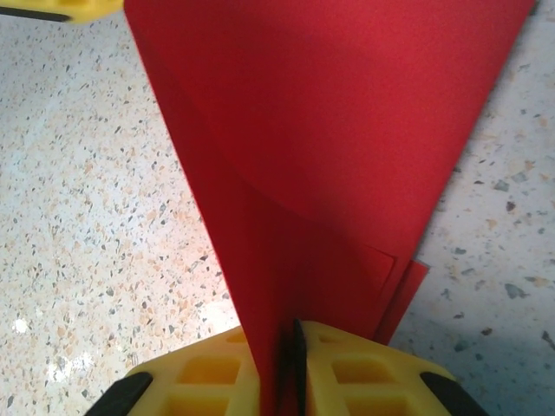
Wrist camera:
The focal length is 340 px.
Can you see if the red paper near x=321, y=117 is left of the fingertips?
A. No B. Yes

A

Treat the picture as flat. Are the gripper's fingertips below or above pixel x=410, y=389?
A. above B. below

A

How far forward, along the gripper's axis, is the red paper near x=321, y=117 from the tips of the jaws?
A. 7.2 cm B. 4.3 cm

B

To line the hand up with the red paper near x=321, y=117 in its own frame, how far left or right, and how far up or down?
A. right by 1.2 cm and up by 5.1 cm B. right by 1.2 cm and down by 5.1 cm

A

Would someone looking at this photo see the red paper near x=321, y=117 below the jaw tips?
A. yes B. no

B

